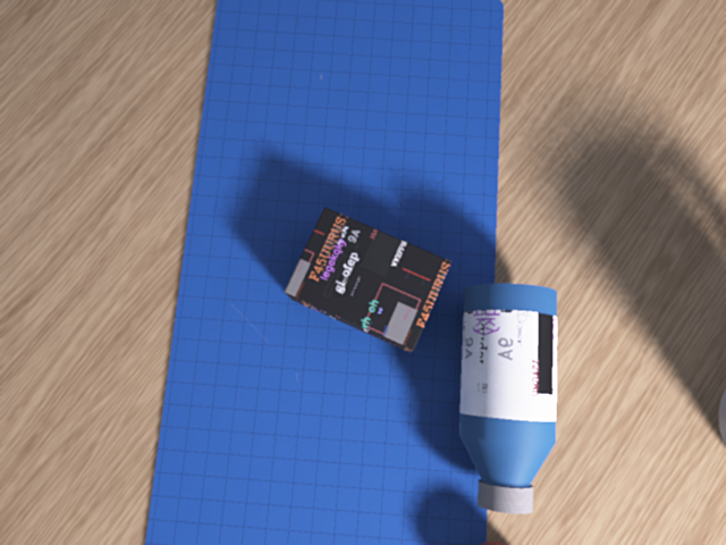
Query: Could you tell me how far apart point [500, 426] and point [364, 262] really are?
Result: around 118 millimetres
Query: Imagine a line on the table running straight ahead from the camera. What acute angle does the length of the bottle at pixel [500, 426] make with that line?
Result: around 6 degrees
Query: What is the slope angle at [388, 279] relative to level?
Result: around 0 degrees
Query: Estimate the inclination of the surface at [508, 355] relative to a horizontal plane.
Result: around 13 degrees
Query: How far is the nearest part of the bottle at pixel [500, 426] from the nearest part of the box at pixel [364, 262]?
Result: around 14 millimetres
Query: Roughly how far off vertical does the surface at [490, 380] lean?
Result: around 56 degrees
